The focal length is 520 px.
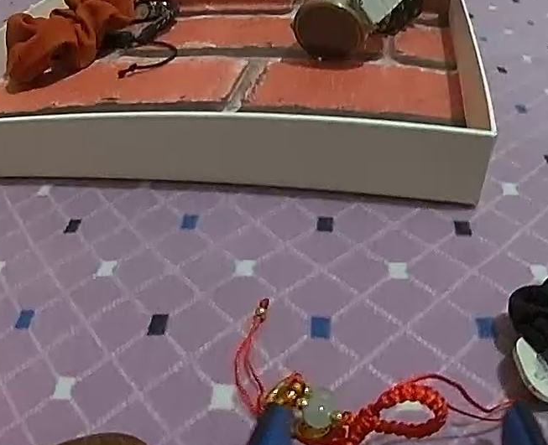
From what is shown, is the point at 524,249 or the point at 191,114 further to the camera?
the point at 191,114

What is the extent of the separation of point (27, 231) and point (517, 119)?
9.64 inches

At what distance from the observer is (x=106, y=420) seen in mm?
137

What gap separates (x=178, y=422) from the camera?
0.135 m

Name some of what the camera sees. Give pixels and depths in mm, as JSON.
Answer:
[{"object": "rust-orange scrunchie", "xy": [55, 34], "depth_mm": 304}, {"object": "tray", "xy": [189, 145], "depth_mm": 207}, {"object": "red braided charm", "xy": [365, 432], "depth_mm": 113}]

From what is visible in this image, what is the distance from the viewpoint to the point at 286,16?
14.56 inches

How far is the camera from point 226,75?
296mm

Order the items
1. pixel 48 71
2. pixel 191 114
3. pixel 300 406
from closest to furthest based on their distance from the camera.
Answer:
pixel 300 406, pixel 191 114, pixel 48 71

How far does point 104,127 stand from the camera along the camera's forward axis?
209mm

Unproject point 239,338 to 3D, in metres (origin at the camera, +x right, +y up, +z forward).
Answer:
(-0.011, -0.035, 0.157)

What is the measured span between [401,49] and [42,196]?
0.230 metres

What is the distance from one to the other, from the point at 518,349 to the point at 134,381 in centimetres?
11.3

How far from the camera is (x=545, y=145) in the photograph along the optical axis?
0.754 feet

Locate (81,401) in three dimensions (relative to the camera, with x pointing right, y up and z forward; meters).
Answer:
(-0.060, -0.051, 0.143)

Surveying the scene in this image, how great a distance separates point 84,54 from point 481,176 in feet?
0.878

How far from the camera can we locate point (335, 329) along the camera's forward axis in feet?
0.513

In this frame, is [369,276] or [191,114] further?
[191,114]

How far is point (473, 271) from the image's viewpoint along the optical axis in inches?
6.72
